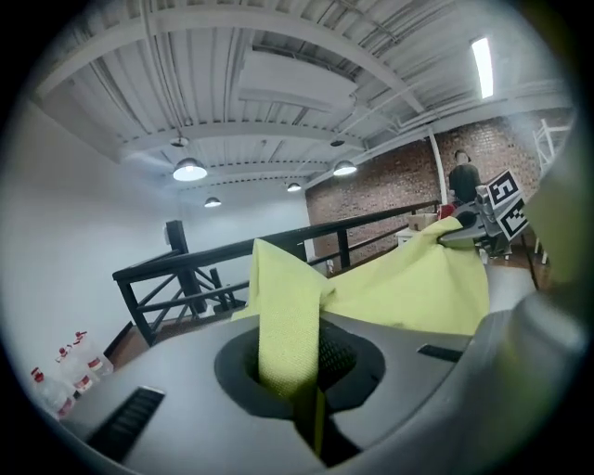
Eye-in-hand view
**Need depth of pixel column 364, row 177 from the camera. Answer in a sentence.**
The estimated depth of pixel column 364, row 177 from the camera is 381.7cm.

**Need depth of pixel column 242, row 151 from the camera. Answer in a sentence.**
The estimated depth of pixel column 242, row 151 from the camera is 311.7cm.

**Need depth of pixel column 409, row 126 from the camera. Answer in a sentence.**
The estimated depth of pixel column 409, row 126 from the camera is 195.7cm.

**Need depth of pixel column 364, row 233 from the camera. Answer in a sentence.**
The estimated depth of pixel column 364, row 233 from the camera is 431.7cm.

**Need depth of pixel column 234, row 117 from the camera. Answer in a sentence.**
The estimated depth of pixel column 234, row 117 from the camera is 185.3cm.

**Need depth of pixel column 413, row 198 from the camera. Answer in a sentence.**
The estimated depth of pixel column 413, row 198 from the camera is 269.5cm.

